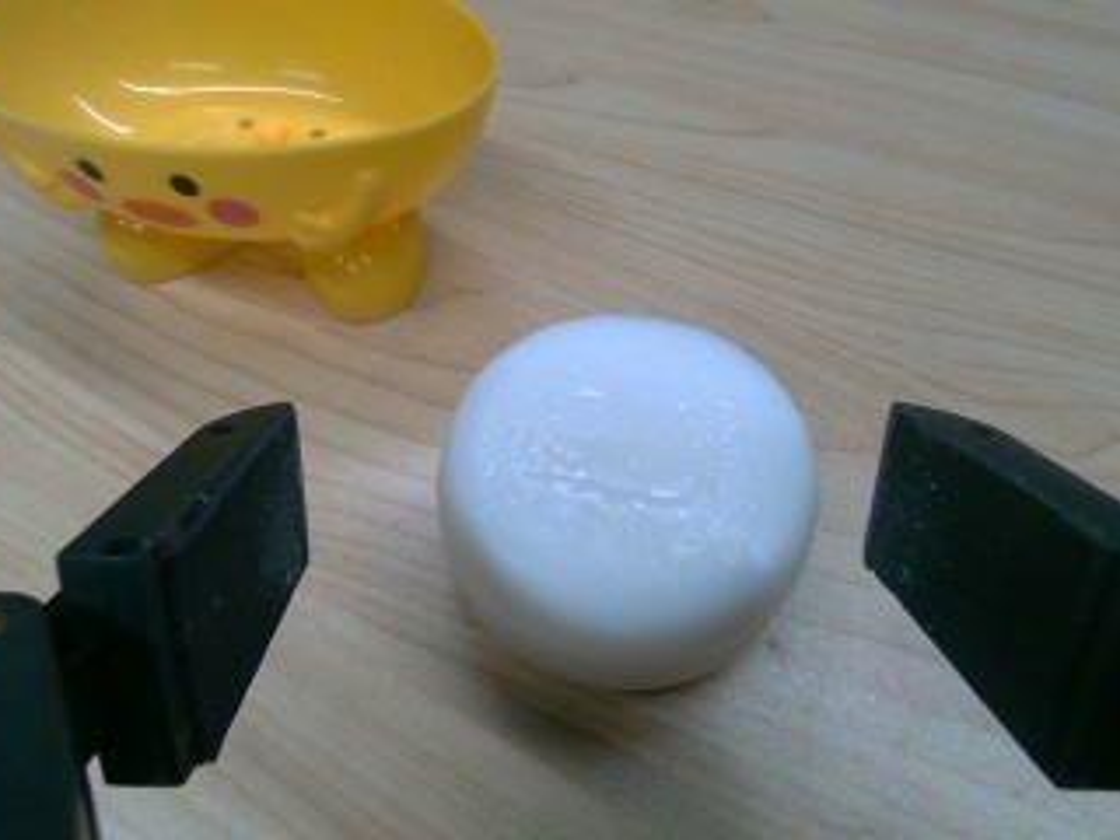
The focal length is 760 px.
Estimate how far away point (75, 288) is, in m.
0.20
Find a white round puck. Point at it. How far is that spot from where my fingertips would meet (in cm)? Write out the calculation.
Where the fingertips would meet: at (584, 464), depth ≈ 11.2 cm
White round puck: at (631, 495), depth ≈ 12.2 cm
Forward = object depth − fingertip depth = 12.2 − 11.2 = 1.0 cm
Right of the fingertips ≈ 0.8 cm
Down from the fingertips ≈ 0.6 cm
Distance = √(forward² + right² + down²) = √(1.0² + 0.8² + 0.6²) = 1.4 cm
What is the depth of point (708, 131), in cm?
22.8
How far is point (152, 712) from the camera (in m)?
0.07
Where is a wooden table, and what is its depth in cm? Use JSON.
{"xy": [1009, 194], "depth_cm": 21.0}
